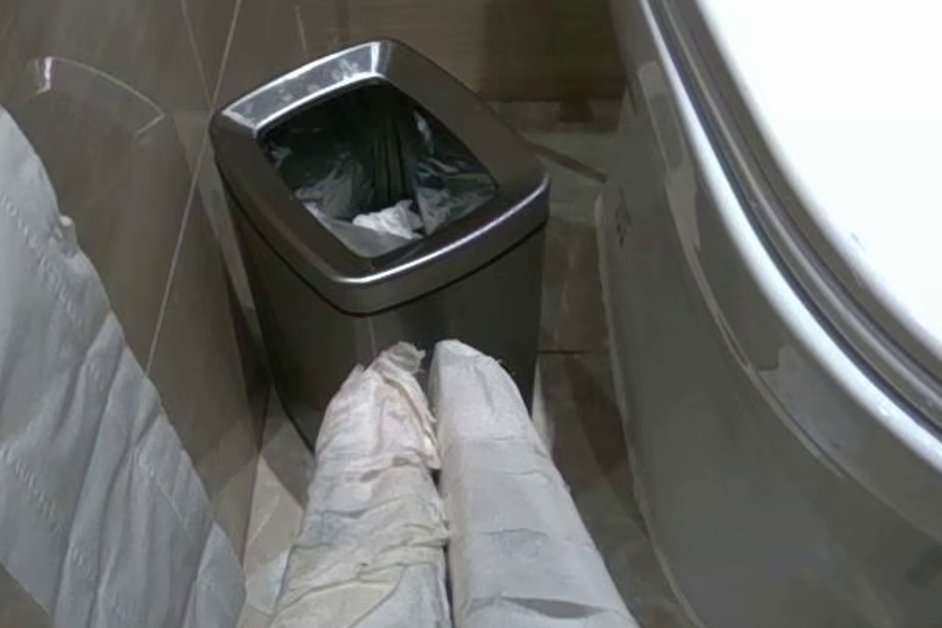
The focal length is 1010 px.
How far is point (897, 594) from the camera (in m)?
0.47
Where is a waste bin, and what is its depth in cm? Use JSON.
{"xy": [383, 180], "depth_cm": 86.1}
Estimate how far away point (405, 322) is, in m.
0.69
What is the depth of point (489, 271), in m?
0.68
